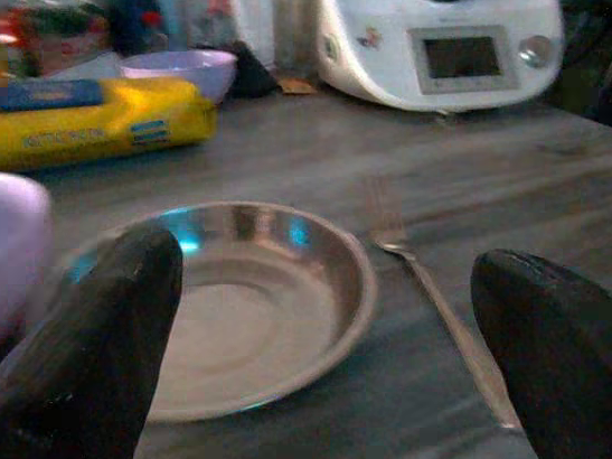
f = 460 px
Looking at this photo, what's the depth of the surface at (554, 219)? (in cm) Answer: 32.0
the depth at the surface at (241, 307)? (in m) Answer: 0.236
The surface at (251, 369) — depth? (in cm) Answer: 20.0
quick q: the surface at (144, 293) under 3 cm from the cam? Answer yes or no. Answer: no
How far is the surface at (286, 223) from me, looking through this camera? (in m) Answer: 0.265
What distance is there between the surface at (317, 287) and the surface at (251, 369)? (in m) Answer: 0.060
